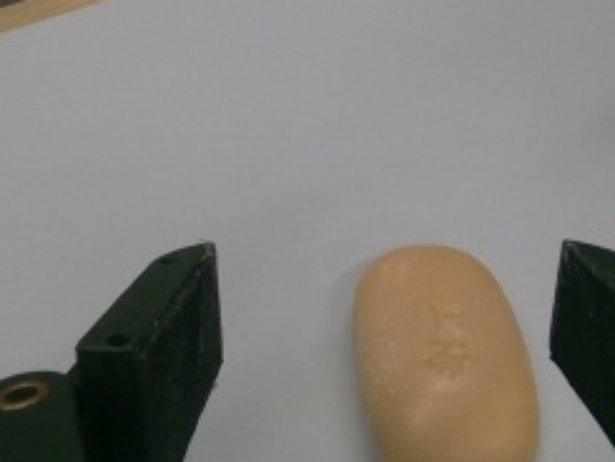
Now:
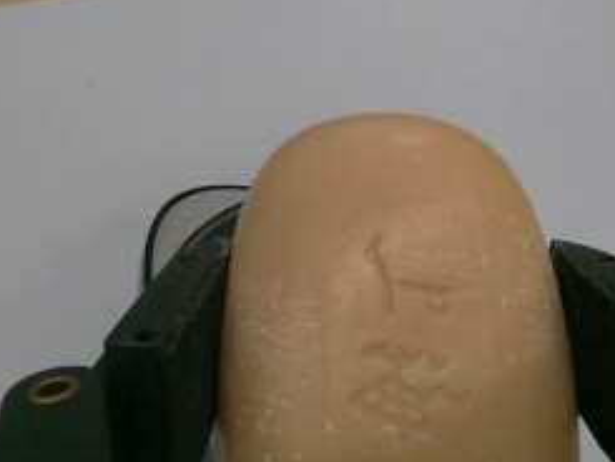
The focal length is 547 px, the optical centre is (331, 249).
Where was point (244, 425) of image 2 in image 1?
moved
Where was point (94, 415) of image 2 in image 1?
on the gripper
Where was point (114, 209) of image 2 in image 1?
out of view
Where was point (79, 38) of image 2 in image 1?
out of view
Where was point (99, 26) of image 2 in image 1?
out of view
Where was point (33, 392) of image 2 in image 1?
on the gripper
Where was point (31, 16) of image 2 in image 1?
out of view
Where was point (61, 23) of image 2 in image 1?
out of view
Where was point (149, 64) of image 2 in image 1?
out of view
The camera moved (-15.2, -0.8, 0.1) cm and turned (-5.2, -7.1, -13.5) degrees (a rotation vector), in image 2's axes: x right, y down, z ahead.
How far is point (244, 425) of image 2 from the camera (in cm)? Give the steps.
Match in image 1: it moved, so can't triangulate
Depth ≈ 7.4 cm
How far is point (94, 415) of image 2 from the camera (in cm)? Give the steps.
Match in image 1: it moves with the camera, so can't triangulate
Depth ≈ 6.1 cm
